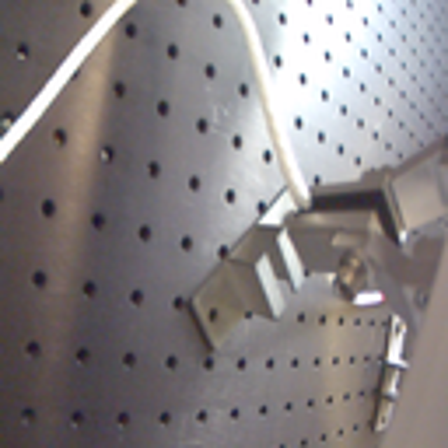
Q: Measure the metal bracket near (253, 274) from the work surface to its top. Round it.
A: 3 cm.
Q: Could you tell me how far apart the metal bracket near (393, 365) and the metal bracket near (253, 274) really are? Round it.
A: 21 cm.
